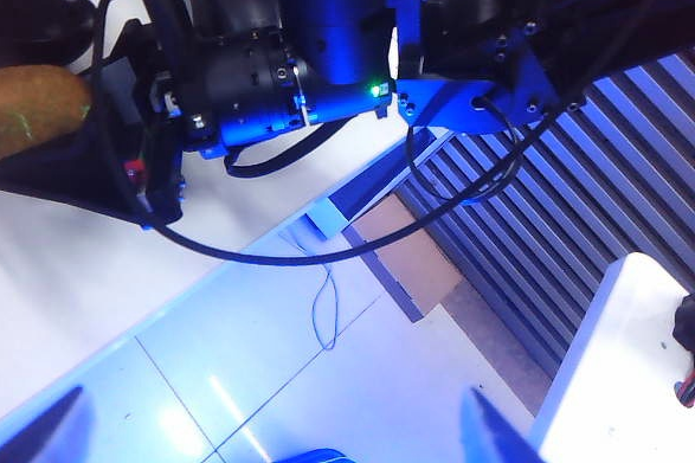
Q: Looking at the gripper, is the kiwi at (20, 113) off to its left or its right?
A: Left, that's it.
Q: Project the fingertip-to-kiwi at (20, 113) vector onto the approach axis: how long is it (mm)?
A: Something like 170 mm.
